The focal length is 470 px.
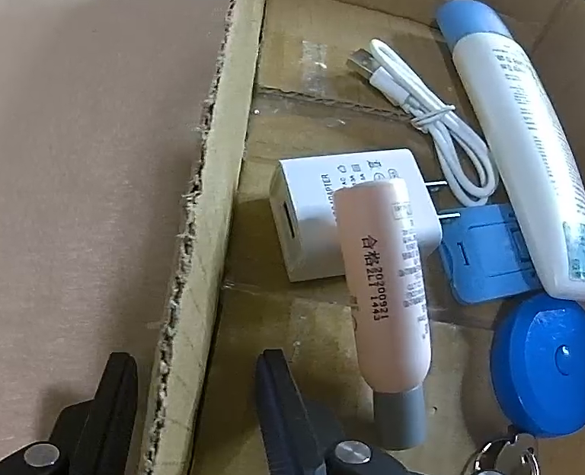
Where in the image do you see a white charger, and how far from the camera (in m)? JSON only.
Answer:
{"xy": [308, 219], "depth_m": 0.132}

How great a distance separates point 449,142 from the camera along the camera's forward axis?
0.17m

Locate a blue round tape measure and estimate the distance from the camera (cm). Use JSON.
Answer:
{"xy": [548, 368], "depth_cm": 13.5}

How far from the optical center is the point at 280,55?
187 millimetres

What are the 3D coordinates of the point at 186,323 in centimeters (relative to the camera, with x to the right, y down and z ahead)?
(-1.9, 1.6, 8.3)

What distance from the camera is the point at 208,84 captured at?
182 millimetres

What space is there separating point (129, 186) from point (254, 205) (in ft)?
0.14

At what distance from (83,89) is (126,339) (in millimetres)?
104

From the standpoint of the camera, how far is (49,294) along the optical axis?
0.13 meters

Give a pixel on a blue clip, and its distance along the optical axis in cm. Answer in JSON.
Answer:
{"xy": [484, 261], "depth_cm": 16.0}

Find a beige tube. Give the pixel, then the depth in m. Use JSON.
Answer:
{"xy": [385, 307], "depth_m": 0.113}

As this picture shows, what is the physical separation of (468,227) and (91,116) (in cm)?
14.8

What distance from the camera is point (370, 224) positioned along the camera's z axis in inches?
4.47

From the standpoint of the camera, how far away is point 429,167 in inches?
7.07

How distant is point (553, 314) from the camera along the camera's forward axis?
0.14m

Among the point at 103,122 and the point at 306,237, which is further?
the point at 103,122

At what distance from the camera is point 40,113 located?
0.16 m

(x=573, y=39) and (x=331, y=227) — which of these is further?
(x=573, y=39)

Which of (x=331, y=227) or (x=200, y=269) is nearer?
(x=200, y=269)

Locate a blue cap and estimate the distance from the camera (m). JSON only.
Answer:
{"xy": [473, 20], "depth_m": 0.188}

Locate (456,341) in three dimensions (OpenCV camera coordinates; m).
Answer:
(0.056, 0.034, 0.149)

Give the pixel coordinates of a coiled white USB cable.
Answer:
(426,113)

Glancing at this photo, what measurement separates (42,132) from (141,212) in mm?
54
